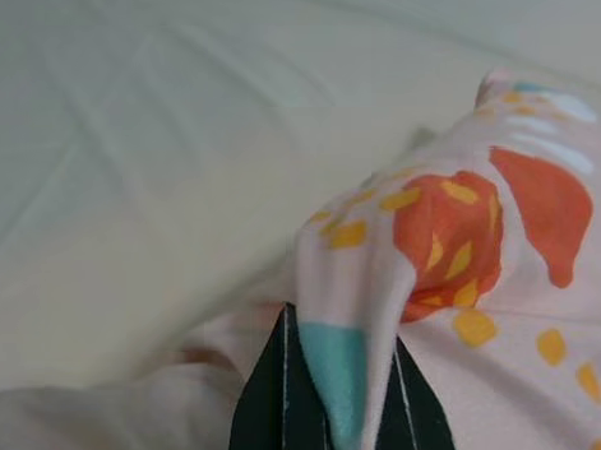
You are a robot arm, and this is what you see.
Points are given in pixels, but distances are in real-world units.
From the point at (504,441), how far is the point at (525,278)?
1.9 inches.
From the point at (338,418), how far is the point at (550,158)?
5.7 inches.
From the point at (304,397), how far is the point at (442,421)?
0.8 inches.
Which is more close to camera, the point at (340,316) or the point at (525,278)?
The point at (340,316).
Depth ordering question: the point at (338,418) in front of the point at (504,441) relative to the camera?
Yes.
camera to the point at (550,158) distance pls
7.1 inches.
Compute the depth of the point at (304,397) in camera coordinates.
2.9 inches.
Compute the depth of the point at (442,421) in camera coordinates.
2.8 inches.
